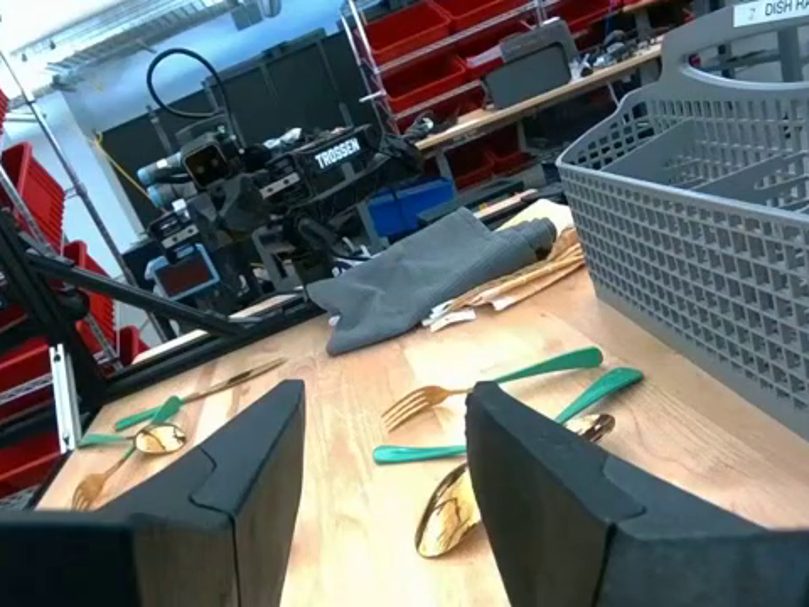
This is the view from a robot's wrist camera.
> Would it be wrong to say the gripper is to the right of the teal handle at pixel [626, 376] in the wrist camera image?
yes
> To fix the centring error on the teal handle, should the camera be rotated left or right?
right
